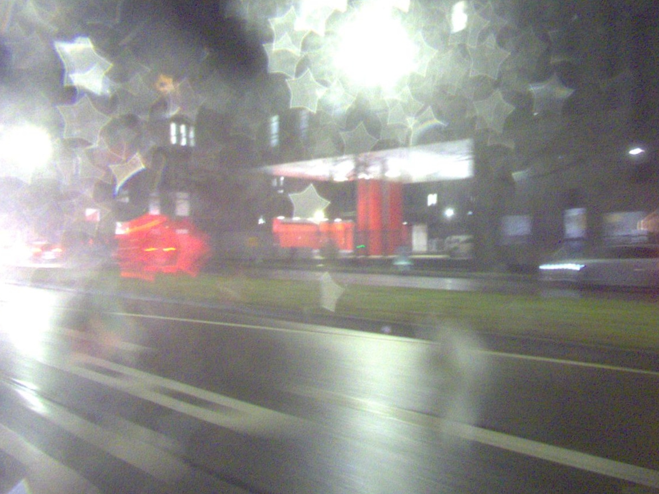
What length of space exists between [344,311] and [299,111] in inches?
1354

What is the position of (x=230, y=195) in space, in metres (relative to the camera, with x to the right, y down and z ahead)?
(-6.65, -3.43, 39.31)

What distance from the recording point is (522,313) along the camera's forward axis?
30.9 ft

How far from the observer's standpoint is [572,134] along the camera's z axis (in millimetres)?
28379

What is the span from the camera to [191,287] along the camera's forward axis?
14977 mm

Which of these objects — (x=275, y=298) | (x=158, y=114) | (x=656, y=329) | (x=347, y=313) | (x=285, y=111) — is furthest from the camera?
(x=158, y=114)

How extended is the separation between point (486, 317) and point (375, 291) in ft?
13.4

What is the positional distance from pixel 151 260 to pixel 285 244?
35.4 ft

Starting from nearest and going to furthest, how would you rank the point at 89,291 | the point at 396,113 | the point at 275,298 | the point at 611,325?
1. the point at 611,325
2. the point at 275,298
3. the point at 89,291
4. the point at 396,113

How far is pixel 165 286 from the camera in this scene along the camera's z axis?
1536 centimetres

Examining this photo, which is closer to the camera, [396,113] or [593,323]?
[593,323]

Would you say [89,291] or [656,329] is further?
[89,291]

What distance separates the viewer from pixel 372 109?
1472 inches

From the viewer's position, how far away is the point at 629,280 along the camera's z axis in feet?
55.2

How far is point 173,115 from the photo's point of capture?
68046 mm

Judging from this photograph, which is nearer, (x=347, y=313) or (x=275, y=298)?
(x=347, y=313)

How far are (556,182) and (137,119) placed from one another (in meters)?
49.7

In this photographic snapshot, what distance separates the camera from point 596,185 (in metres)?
27.6

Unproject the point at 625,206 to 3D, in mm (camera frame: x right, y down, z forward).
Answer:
(13971, -1868, 26711)

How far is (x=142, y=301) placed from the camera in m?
13.2

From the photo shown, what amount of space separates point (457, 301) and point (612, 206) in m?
19.6

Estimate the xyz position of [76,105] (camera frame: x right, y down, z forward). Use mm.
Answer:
(-29580, -16165, 68703)

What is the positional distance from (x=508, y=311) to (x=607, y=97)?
854 inches
